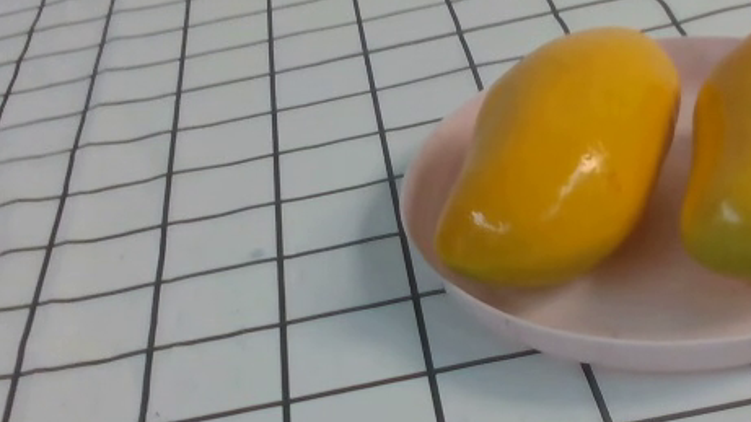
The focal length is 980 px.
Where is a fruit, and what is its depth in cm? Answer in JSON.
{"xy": [575, 126], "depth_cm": 30.4}
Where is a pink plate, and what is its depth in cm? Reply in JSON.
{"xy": [650, 310], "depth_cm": 31.6}
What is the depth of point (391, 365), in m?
0.32
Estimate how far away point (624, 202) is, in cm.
30.8
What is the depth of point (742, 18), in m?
0.44
